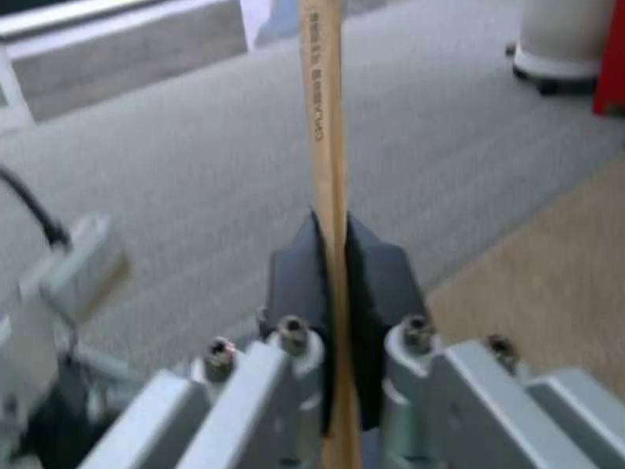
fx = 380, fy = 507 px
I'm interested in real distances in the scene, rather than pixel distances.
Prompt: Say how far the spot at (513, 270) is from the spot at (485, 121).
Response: Approximately 75.0 centimetres.

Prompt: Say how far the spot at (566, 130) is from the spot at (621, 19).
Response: Approximately 26.4 centimetres.

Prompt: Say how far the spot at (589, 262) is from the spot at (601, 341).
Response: Approximately 19.3 centimetres.

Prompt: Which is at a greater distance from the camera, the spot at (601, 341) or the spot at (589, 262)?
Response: The spot at (589, 262).

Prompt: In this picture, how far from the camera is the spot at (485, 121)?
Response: Approximately 144.1 centimetres.

